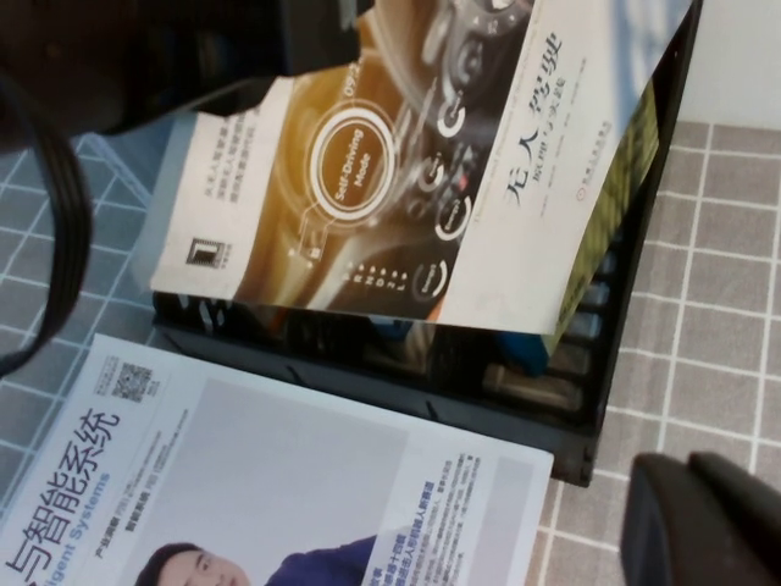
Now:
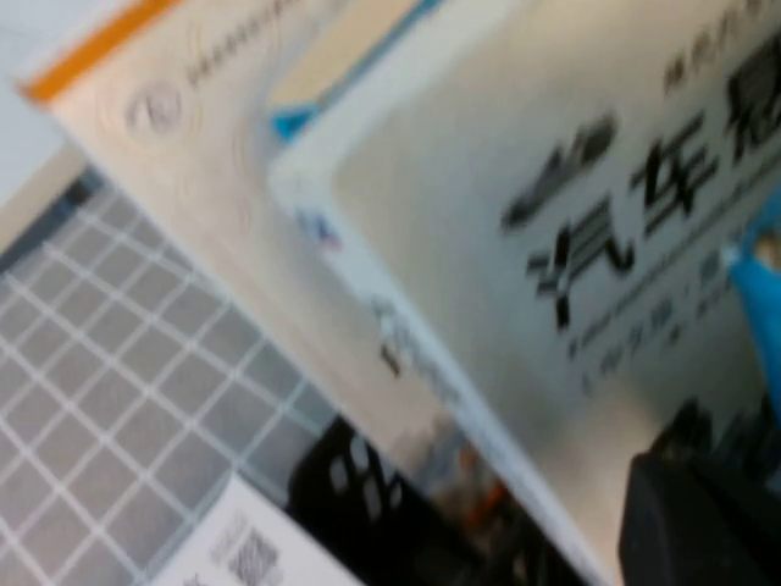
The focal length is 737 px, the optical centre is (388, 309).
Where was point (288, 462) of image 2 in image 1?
[128, 332]
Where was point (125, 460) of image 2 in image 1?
out of view
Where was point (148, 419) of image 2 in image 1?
out of view
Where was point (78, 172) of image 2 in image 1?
out of view
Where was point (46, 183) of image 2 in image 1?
out of view
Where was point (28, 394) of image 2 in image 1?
out of view
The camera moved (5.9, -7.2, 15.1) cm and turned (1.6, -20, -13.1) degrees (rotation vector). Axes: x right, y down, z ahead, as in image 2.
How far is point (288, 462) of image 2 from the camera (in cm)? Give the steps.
Same point in image 1: (128, 332)
Lens distortion: small
Without the rotation = (128, 332) rotated by (-1.6, 20, 13.1) degrees = (392, 323)
Shift in y = 323 − 462 = -139 px
Pixels from centre = 323 − 309 = 14 px
Depth = (focal length × move down − pixels from centre × move ahead) ÷ shift = (737 × (-7.2) − 14 × 15.1) ÷ (-139) = (-5306.4 − 211.4) ÷ (-139) = -5517.8 ÷ (-139) = 39.7 cm
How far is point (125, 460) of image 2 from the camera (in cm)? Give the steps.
Same point in image 1: out of view, so can't triangulate
Depth by eye ≈ 44.1 cm
